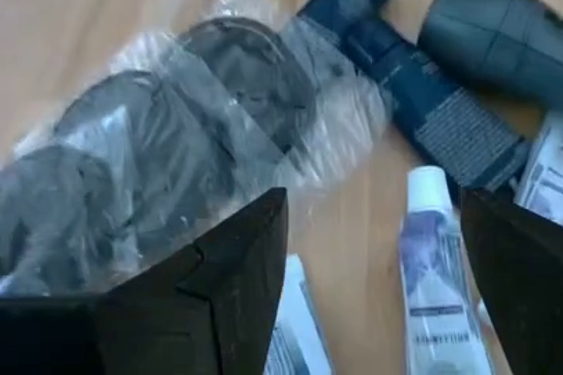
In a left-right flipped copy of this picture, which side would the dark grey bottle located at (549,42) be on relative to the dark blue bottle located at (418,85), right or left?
left
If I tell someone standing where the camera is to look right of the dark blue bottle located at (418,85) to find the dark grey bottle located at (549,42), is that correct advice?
yes
